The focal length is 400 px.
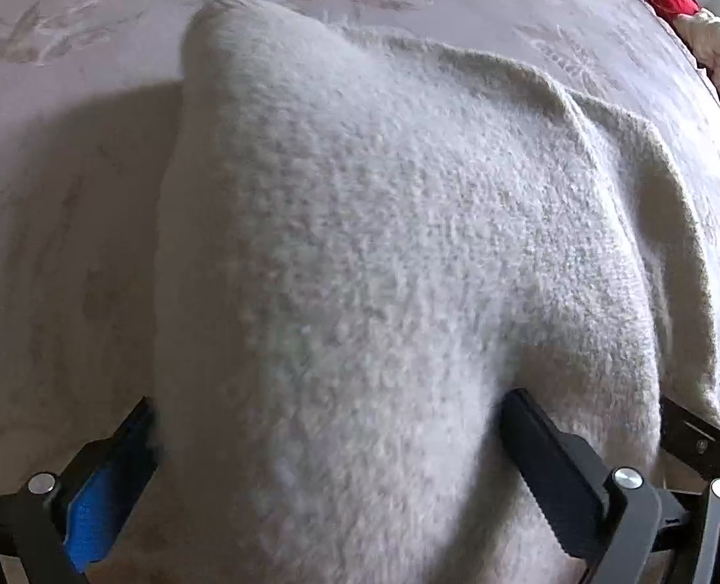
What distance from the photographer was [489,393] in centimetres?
11.4

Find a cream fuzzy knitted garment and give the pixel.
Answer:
(384,279)

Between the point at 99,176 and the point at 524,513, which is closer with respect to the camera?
the point at 524,513

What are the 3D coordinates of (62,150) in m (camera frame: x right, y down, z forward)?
(-0.139, -0.067, 0.142)

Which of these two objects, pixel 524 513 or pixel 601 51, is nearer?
pixel 524 513

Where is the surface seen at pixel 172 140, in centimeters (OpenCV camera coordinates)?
(-8.3, -6.8, 15.8)

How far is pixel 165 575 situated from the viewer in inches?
4.13

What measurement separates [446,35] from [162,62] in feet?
0.662

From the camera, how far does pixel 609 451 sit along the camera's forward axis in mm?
117

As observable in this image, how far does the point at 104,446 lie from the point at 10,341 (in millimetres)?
86

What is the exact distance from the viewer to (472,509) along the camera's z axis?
3.95 inches

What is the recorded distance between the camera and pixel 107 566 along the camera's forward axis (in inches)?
3.90

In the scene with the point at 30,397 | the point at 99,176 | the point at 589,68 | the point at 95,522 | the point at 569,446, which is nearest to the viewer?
the point at 95,522

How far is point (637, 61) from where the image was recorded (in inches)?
15.79

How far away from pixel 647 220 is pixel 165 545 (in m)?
0.285

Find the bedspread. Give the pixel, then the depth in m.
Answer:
(3, 148), 0.137 m

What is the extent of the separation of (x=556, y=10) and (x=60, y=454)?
590 millimetres

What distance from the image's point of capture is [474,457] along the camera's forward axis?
0.104 metres

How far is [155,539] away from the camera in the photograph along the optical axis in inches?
4.26
